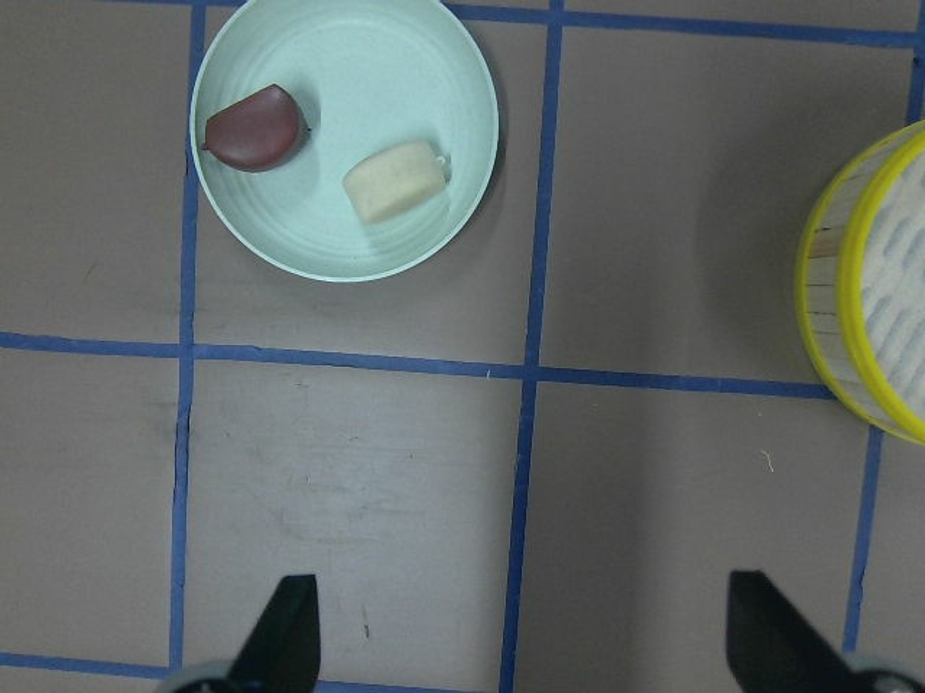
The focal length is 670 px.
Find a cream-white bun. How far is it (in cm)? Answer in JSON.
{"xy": [395, 182], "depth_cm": 42.1}
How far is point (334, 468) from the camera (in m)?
0.469
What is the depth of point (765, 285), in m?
0.453
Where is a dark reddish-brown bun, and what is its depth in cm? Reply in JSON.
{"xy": [256, 127], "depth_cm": 41.7}
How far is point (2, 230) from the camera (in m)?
0.463
